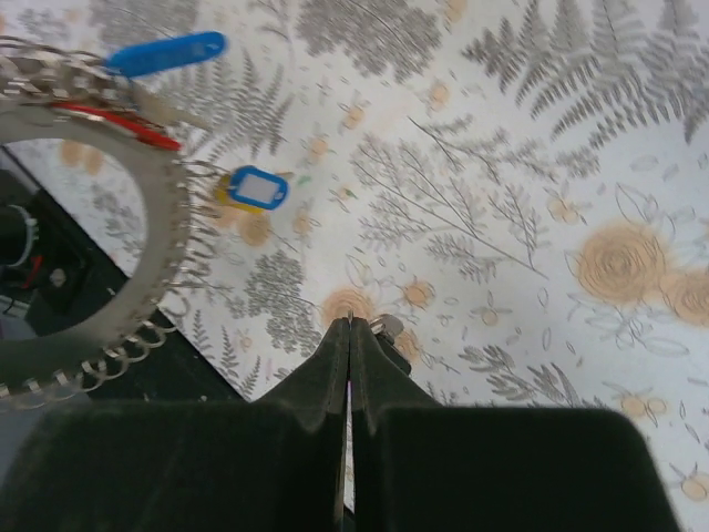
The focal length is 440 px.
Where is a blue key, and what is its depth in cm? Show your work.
Pixel: (149, 58)
Edges: (106, 67), (226, 41)
Span in pixels = √((226 − 106)² + (67 − 41)²) = 123 px
Real span ≈ 4.7 cm
Distance from the camera = focal length × real span ÷ span in pixels = 440 × 4.7 ÷ 123 = 16.8 cm
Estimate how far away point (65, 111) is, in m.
0.149
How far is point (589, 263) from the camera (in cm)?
24.8
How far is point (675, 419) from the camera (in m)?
0.229
